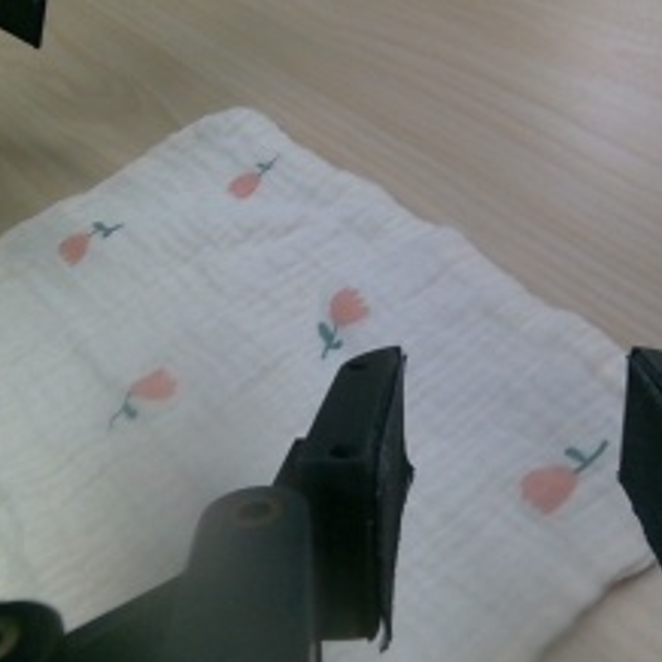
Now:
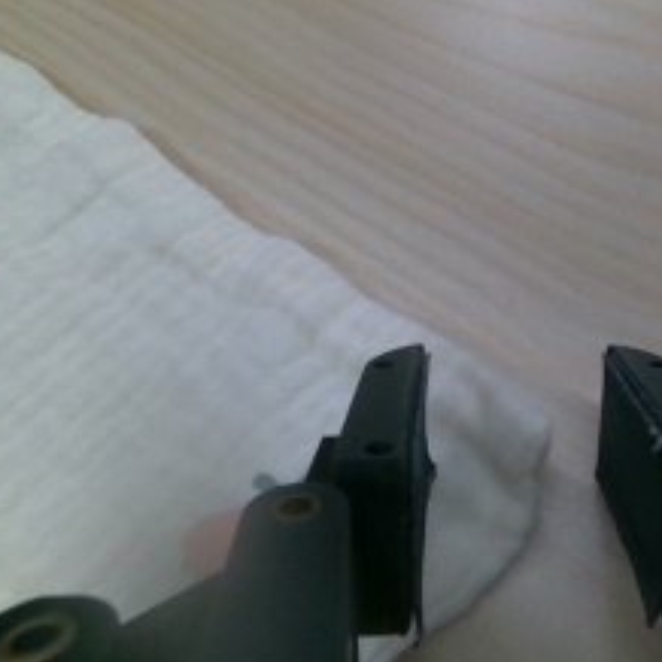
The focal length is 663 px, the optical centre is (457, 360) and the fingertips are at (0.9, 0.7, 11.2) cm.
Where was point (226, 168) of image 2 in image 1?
[525, 264]
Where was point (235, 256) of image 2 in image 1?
[538, 320]
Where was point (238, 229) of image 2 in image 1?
[538, 303]
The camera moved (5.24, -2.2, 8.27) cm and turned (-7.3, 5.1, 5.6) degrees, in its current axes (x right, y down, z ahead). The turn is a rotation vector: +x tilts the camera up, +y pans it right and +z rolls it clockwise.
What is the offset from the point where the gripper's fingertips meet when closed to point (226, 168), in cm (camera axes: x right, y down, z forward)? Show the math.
In image 1: (525, 264)
Lens distortion: small
With the camera's turn undone = (525, 264) rotated by (7.3, -5.1, -5.6) degrees = (453, 173)
Disparity in x = 453 - 226 = 227 px
Pixels from centre = 453 - 457 = -4 px
Depth = (focal length * move right - pixels from centre * move ahead) / disparity = (663 * 5.24 - (-4) * 8.27) / 227 = (3474.12 - (-33.08)) / 227 = 3507.2 / 227 = 15.5 cm
Right of the camera = (x - centre x) * depth / focal length = (226 - 457) * 15.5 / 663 = -5.4 cm
Down from the camera = (y - centre y) * depth / focal length = (168 - 360) * 15.5 / 663 = -4.5 cm
Offset = (right, down, depth) - fingertips = (-5.4, -4.5, 15.5) - (0.9, 0.7, 11.2) = (-6.3, -5.2, 4.3) cm
Between the fingers? no
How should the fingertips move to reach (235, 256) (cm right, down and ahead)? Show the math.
In image 1: (538, 320)
Lens distortion: small
With the camera's turn undone = (538, 320) rotated by (7.3, -5.1, -5.6) degrees = (471, 230)
Disparity in x = 471 - 235 = 236 px
Pixels from centre = 471 - 457 = 14 px
Depth = (focal length * move right - pixels from centre * move ahead) / disparity = (663 * 5.24 - 14 * 8.27) / 236 = (3474.12 - 115.78) / 236 = 3358.34 / 236 = 14.2 cm
Right of the camera = (x - centre x) * depth / focal length = (235 - 457) * 14.2 / 663 = -4.8 cm
Down from the camera = (y - centre y) * depth / focal length = (256 - 360) * 14.2 / 663 = -2.2 cm
Offset = (right, down, depth) - fingertips = (-4.8, -2.2, 14.2) - (0.9, 0.7, 11.2) = (-5.7, -2.9, 3.0) cm
Between the fingers? no
